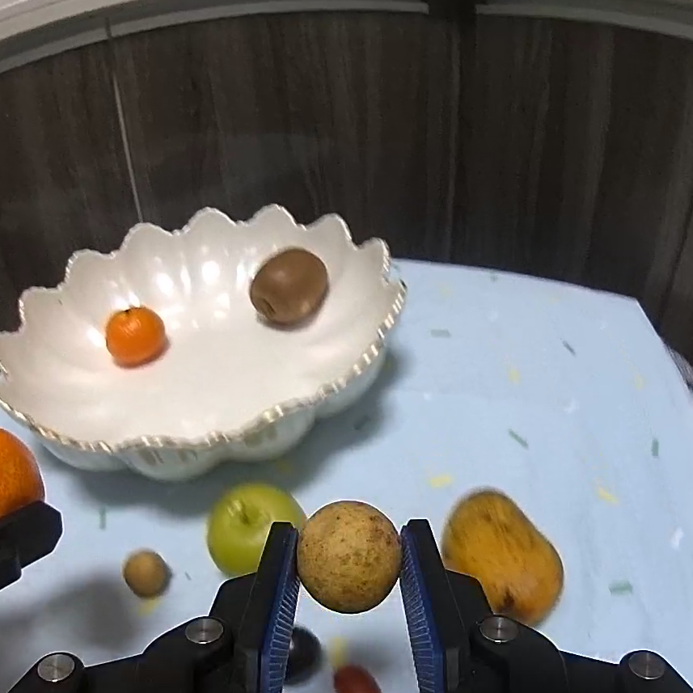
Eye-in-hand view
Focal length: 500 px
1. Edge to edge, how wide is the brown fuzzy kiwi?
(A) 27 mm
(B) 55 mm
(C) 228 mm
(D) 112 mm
B
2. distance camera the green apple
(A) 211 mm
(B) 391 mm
A
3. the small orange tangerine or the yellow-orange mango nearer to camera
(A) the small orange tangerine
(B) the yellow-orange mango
B
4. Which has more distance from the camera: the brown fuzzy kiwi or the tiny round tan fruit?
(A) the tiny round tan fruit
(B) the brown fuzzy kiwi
B
